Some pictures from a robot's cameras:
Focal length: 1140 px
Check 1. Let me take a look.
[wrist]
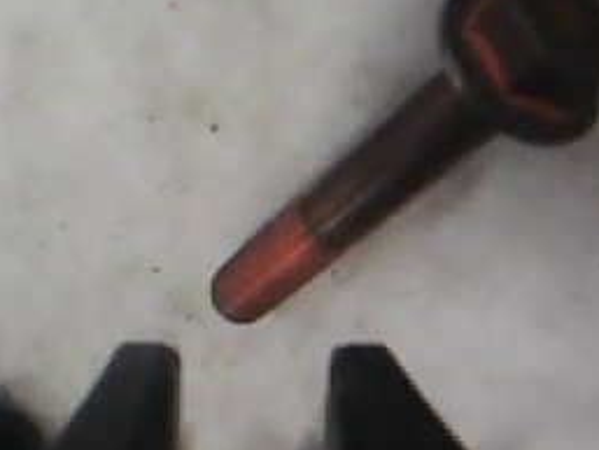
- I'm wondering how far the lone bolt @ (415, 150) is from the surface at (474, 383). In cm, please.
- 3.8 centimeters
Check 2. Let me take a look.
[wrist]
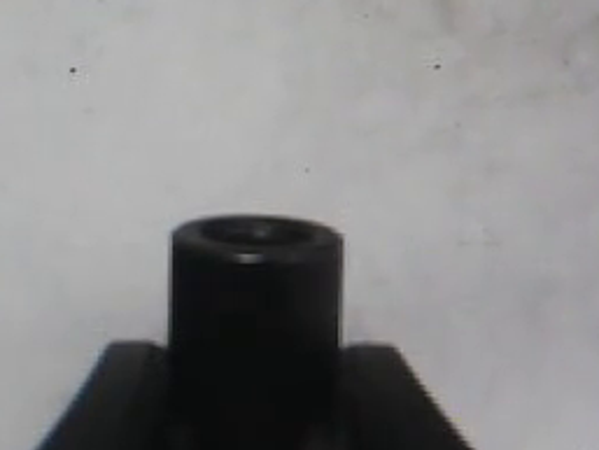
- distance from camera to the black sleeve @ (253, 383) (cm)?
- 11.0 centimeters
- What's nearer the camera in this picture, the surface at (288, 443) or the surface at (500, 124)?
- the surface at (288, 443)
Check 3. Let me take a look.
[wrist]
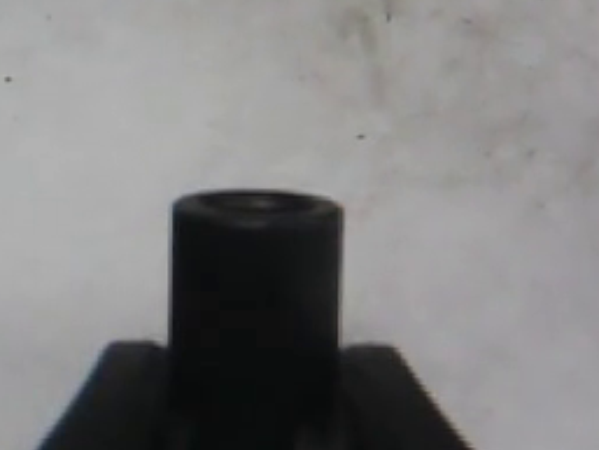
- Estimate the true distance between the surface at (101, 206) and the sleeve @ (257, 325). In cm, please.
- 23.6 centimeters
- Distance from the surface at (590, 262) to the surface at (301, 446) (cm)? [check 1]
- 6.3 centimeters
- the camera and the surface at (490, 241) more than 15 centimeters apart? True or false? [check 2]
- true
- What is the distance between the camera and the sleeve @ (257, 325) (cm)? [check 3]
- 11.2 centimeters
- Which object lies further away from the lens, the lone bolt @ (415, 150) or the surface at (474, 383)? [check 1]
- the surface at (474, 383)
